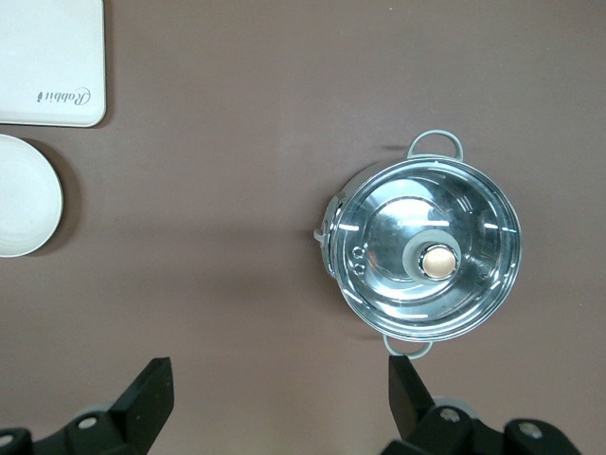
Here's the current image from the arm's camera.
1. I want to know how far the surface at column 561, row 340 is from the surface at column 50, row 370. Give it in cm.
Just about 88.8 cm.
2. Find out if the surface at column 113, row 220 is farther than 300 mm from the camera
Yes
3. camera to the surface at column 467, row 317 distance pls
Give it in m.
It's roughly 0.487 m from the lens.
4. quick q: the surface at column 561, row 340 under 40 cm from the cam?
No
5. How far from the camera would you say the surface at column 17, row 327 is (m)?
Estimated at 0.636 m.
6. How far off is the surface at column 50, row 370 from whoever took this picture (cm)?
It's 64.4 cm away.
